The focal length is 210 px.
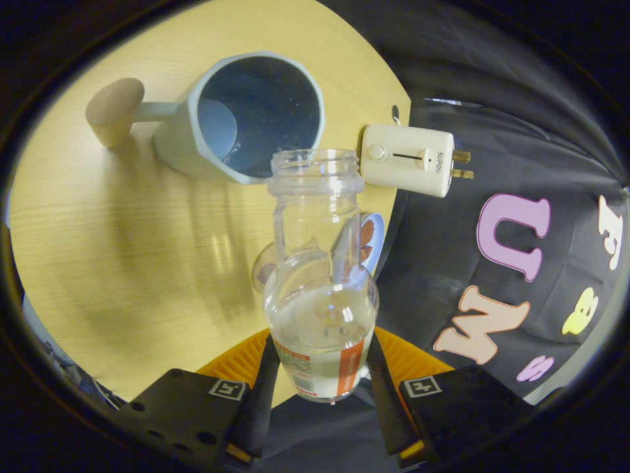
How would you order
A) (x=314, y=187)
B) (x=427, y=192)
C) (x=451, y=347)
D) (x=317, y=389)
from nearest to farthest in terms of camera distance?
(x=314, y=187) < (x=317, y=389) < (x=427, y=192) < (x=451, y=347)

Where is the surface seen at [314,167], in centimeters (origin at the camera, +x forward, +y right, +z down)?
(8.0, 0.0, -3.1)

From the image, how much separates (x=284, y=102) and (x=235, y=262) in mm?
204

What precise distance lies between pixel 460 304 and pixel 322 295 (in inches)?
31.59

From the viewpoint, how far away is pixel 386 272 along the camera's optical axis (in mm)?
835

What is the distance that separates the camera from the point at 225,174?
0.09 m

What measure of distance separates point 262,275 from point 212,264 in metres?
0.07

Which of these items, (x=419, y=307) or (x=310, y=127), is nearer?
(x=310, y=127)

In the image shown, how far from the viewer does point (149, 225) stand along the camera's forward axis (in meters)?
0.15

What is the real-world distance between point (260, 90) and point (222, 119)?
0.194 feet

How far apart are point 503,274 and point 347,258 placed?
0.81 metres

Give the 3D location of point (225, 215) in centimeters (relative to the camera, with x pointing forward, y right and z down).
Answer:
(21.7, -9.6, -2.6)

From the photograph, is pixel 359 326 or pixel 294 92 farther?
pixel 294 92

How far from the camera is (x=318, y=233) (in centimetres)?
8.7

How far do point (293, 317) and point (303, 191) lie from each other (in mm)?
64

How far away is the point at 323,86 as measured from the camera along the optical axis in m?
0.25

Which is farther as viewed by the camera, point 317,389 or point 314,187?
point 317,389

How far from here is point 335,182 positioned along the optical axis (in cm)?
8.1

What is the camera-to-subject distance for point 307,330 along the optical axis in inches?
3.57

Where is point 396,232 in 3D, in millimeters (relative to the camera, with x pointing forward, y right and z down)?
(821, 325, -22)

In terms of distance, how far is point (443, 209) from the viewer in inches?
27.50

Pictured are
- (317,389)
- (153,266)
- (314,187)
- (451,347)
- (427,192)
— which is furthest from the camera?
(451,347)

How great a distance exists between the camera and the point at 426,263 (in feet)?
2.40
